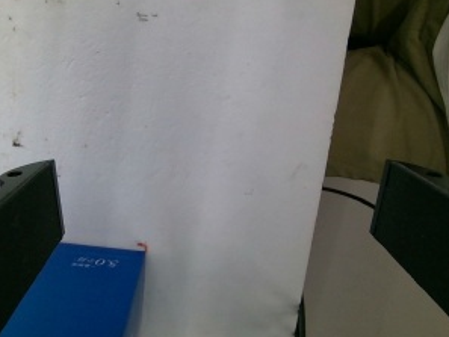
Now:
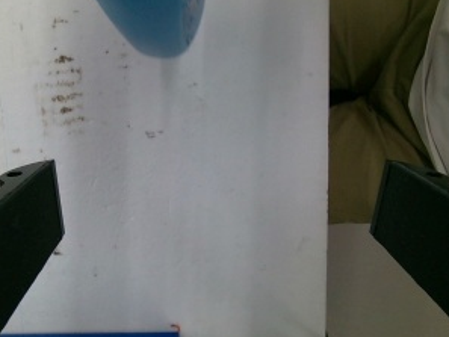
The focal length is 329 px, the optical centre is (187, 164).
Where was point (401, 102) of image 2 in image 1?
[424, 47]
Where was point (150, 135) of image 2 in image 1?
[142, 17]
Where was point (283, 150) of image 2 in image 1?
[293, 58]
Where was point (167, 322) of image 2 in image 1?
[133, 239]
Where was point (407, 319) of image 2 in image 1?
[374, 301]
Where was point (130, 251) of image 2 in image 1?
[102, 153]
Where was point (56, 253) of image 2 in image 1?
[17, 145]
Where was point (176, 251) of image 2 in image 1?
[154, 160]
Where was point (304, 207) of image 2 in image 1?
[306, 129]
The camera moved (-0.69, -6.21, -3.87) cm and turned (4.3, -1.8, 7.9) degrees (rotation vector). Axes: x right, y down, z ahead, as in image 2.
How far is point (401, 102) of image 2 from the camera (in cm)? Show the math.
Match in image 1: (424, 47)
Lens distortion: small
Corrected for the turn = (424, 47) rotated by (-4.3, 1.8, -7.9) degrees = (417, 40)
Parallax in y = 40 - 102 = -62 px
Pixels from centre = 40 - 164 = -124 px
Depth = (focal length * move down - pixels from centre * move ahead) / parallax = (329 * (-6.21) - (-124) * (-3.87)) / (-62) = (-2043.09 - 479.88) / (-62) = -2522.97 / (-62) = 40.7 cm
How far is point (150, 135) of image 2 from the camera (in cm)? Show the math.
Match in image 1: (142, 17)
Lens distortion: small
Corrected for the turn = (142, 17) rotated by (-4.3, 1.8, -7.9) degrees = (136, 53)
Parallax in y = 53 - 135 = -82 px
Pixels from centre = 53 - 164 = -111 px
Depth = (focal length * move down - pixels from centre * move ahead) / parallax = (329 * (-6.21) - (-111) * (-3.87)) / (-82) = (-2043.09 - 429.57) / (-82) = -2472.66 / (-82) = 30.2 cm
